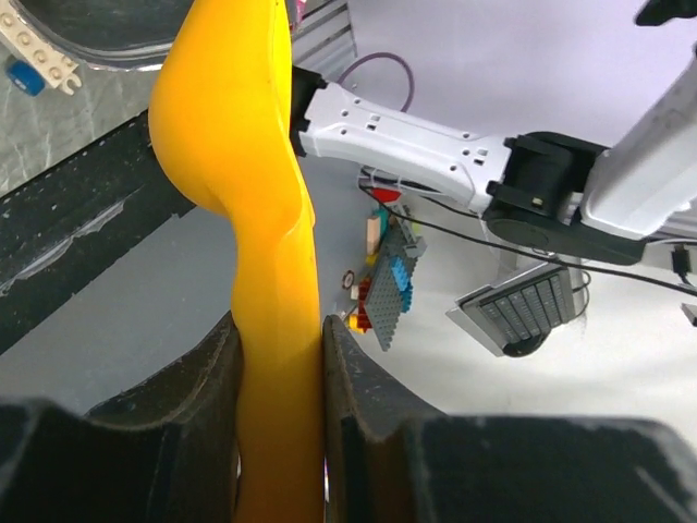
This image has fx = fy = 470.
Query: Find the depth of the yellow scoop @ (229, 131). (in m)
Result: 0.119
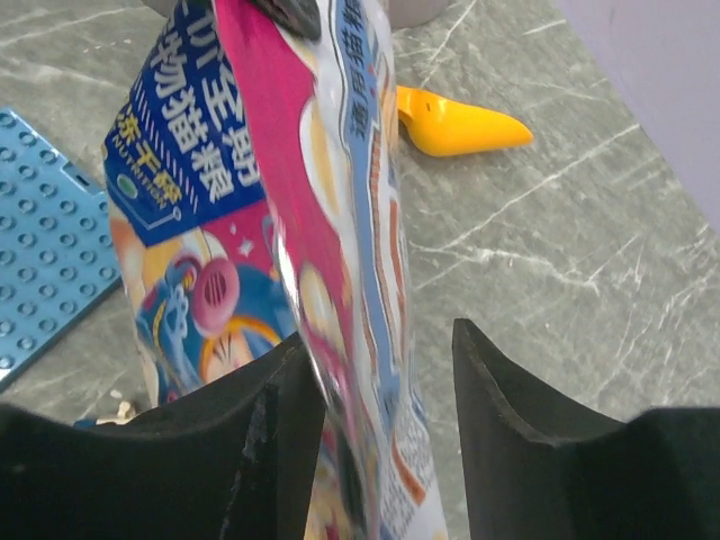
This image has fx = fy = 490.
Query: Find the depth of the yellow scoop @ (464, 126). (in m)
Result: 0.410
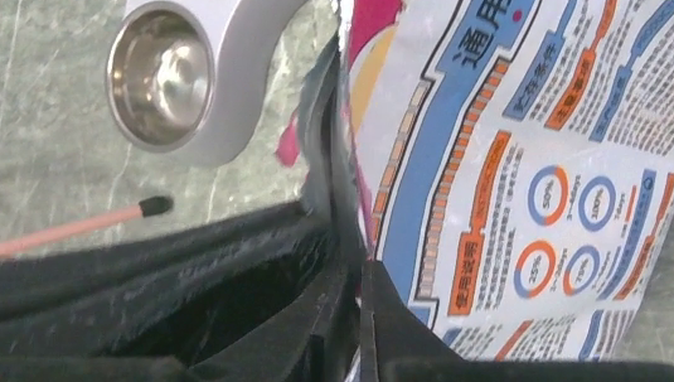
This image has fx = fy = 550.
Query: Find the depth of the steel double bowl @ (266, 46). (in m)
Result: 0.494
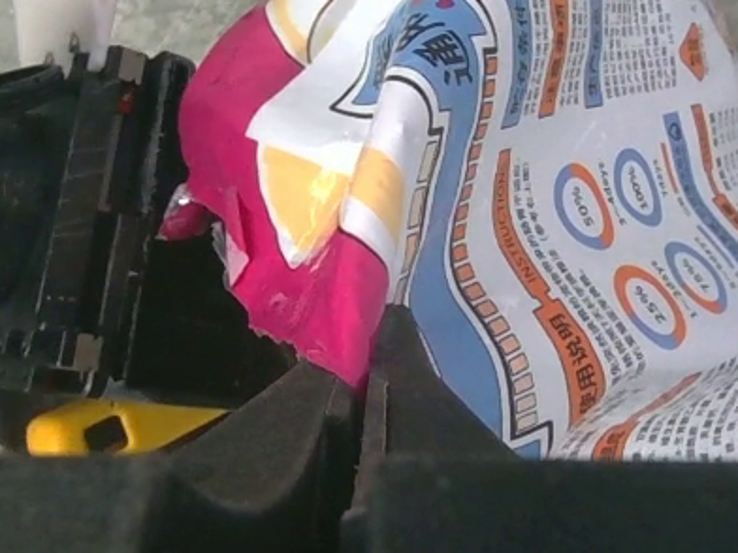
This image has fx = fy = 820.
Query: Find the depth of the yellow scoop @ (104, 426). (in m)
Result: 0.244
